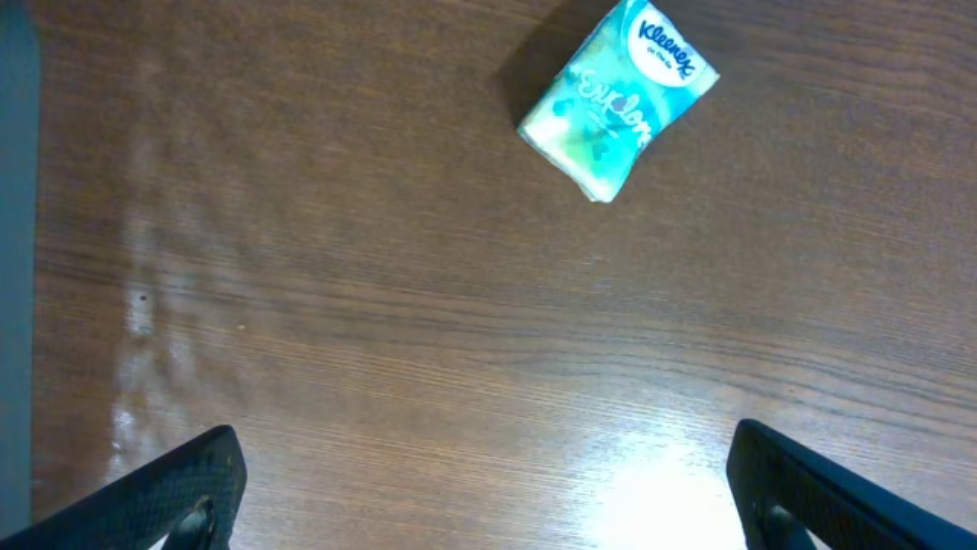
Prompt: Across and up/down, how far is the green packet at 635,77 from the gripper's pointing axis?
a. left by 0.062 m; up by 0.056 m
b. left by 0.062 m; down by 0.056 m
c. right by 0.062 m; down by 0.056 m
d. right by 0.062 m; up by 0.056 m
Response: d

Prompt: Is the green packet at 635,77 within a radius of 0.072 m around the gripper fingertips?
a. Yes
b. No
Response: b

